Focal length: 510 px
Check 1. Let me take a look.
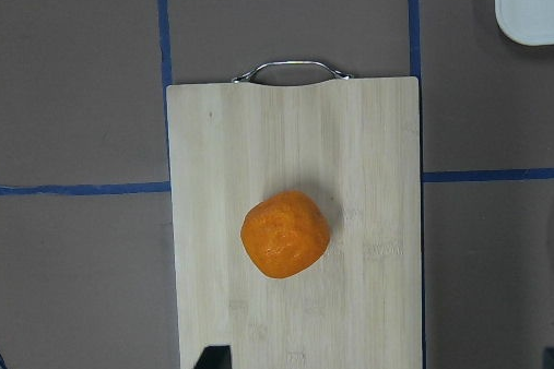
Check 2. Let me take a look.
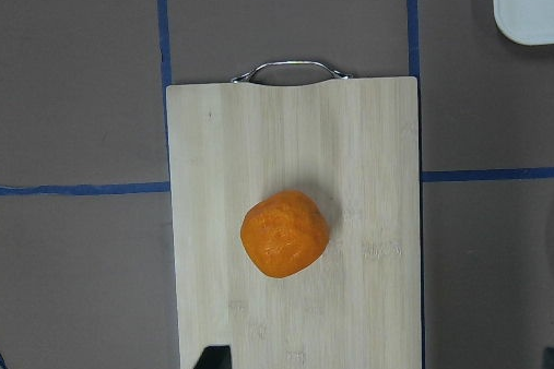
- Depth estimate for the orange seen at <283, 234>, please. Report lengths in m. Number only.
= 0.424
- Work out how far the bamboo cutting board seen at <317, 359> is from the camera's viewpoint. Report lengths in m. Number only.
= 0.503
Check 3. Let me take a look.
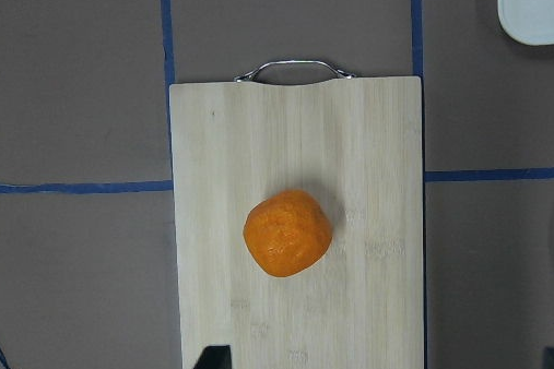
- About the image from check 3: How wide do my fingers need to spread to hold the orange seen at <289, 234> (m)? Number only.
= 0.073
